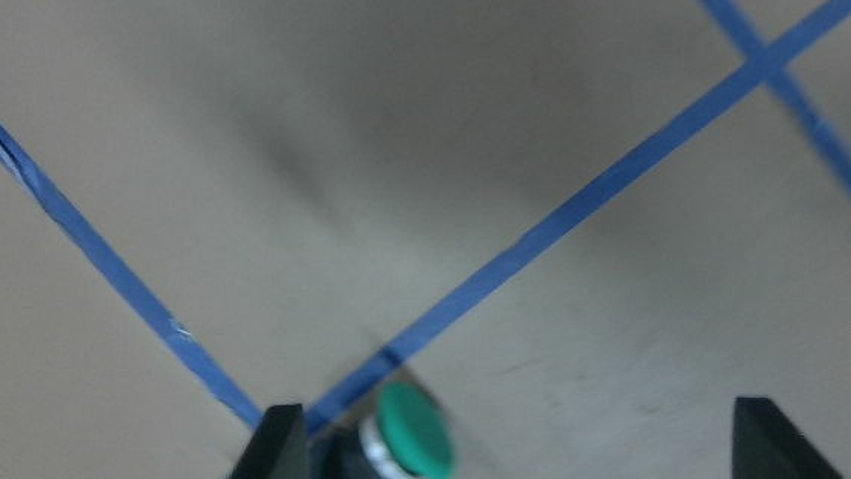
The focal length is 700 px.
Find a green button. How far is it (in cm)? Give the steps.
Position in the image: (413, 428)
Opposite edges: (389, 446), (442, 420)
Span in pixels = √((442 − 389)² + (446 − 420)²) = 59 px
Actual span ≈ 2.1 cm
Depth = focal length × actual span / span in pixels = 700 × 2.1 / 59 = 24.9 cm
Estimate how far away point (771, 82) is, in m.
0.238
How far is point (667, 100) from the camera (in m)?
0.239
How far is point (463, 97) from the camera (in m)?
0.239
